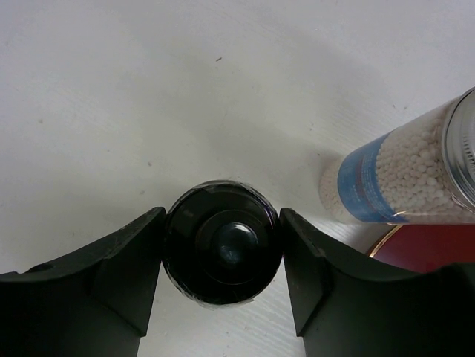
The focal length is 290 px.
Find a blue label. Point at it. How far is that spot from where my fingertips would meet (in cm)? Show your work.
Where the fingertips would meet: pixel (222, 215), depth ≈ 14.9 cm
Blue label: pixel (361, 197), depth ≈ 18.3 cm
Forward = object depth − fingertip depth = 18.3 − 14.9 = 3.4 cm
Right of the fingertips ≈ 8.7 cm
Down from the fingertips ≈ -0.7 cm
Total distance = √(forward² + right² + down²) = √(3.4² + 8.7² + (-0.7)²) = 9.4 cm
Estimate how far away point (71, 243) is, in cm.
22.7
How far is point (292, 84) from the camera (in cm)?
26.4
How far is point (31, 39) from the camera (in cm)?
25.1
